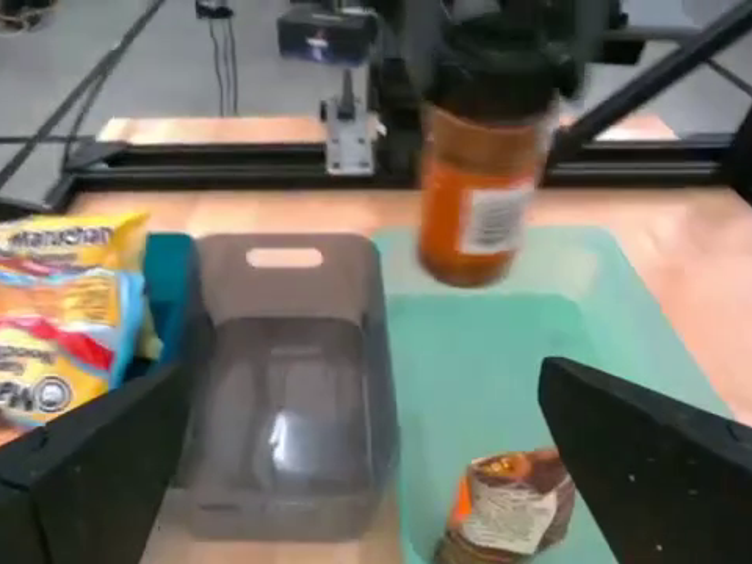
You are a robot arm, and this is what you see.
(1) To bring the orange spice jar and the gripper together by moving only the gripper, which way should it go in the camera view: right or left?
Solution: Right
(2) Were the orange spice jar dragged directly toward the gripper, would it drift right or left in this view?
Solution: Left
